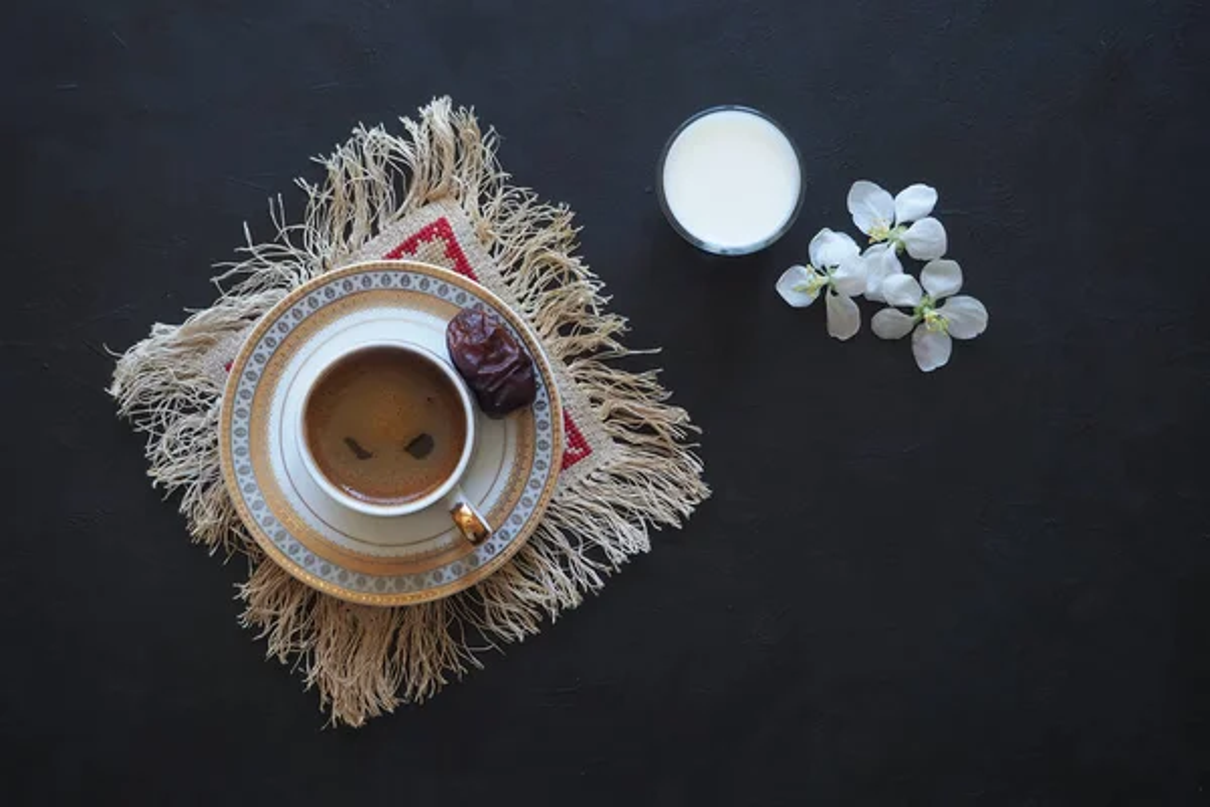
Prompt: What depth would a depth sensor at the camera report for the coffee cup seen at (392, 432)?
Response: 0.606 m.

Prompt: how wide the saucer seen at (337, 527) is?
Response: 0.123 m.

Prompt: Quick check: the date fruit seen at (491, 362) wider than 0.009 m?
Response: Yes.

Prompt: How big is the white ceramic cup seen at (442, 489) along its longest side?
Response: 0.082 m.

